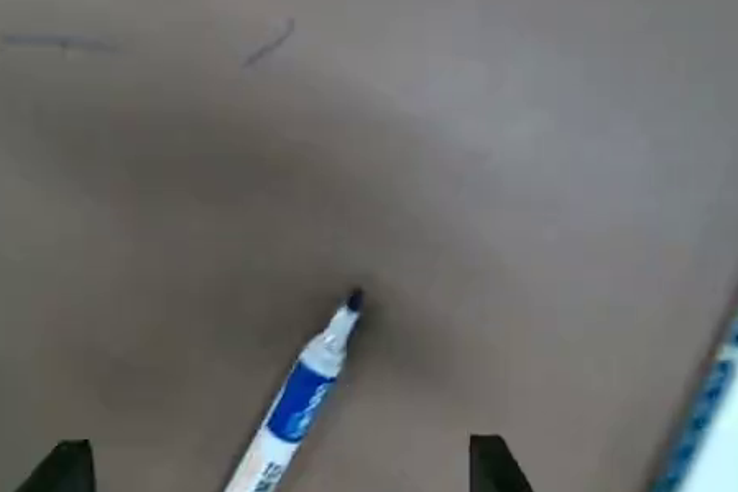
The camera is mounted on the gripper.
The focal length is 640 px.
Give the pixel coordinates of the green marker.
The camera can't see the green marker from here.
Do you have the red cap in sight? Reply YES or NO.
NO
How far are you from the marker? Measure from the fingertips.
7.1 cm
